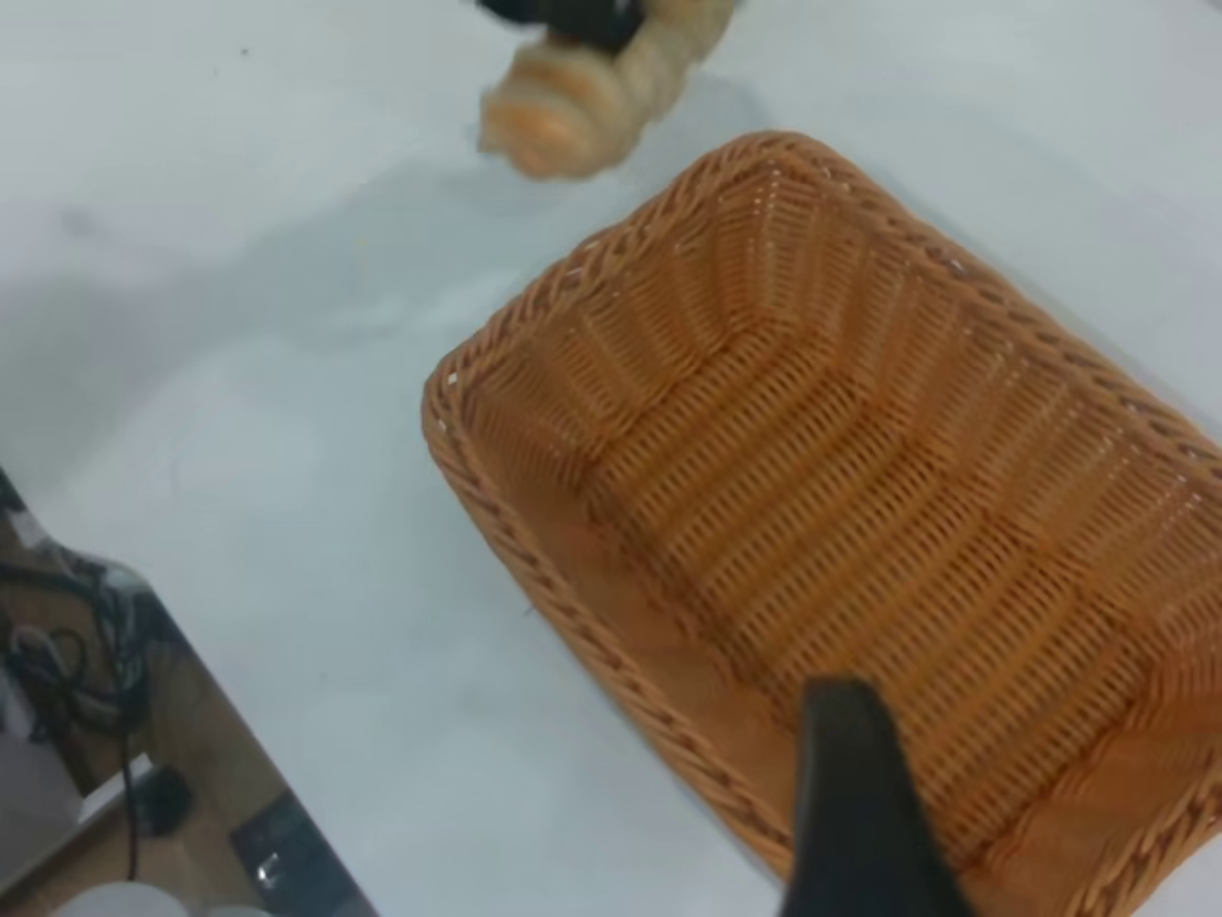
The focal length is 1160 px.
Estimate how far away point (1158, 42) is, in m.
0.559
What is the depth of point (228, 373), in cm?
56.0
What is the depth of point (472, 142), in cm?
59.4
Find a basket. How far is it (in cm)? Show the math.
Pixel: (443, 409)
Opposite edges: (596, 236), (1182, 862)
Apparent size = √((1182 - 596)² + (862 - 236)²) = 857 px
True size ≈ 28.7 cm
Depth = focal length · true size / apparent size = 1160 · 28.7 / 857 = 38.8 cm
